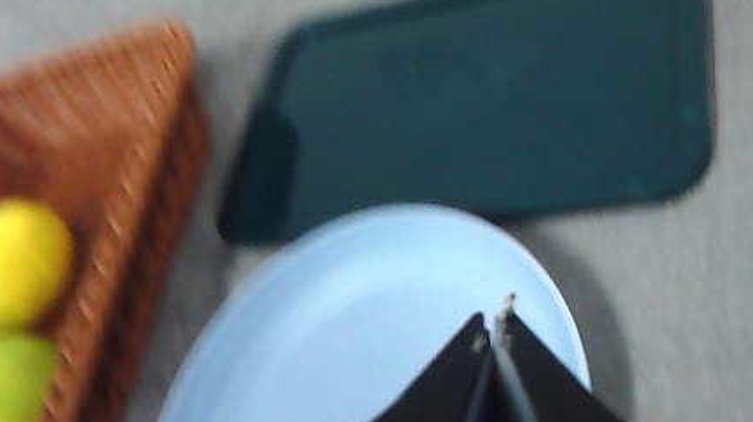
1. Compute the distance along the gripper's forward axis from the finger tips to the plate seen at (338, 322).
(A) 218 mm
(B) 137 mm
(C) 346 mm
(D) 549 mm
(A) 218 mm
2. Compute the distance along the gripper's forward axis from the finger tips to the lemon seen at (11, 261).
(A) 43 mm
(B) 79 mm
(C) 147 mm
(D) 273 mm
(D) 273 mm
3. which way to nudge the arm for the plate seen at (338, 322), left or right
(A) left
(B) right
(A) left
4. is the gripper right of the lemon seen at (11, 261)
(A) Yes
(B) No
(A) Yes
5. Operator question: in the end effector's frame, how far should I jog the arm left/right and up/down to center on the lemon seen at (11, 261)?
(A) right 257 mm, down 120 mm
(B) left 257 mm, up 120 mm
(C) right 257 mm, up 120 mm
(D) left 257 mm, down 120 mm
(D) left 257 mm, down 120 mm
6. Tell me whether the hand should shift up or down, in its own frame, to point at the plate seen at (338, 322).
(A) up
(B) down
(B) down
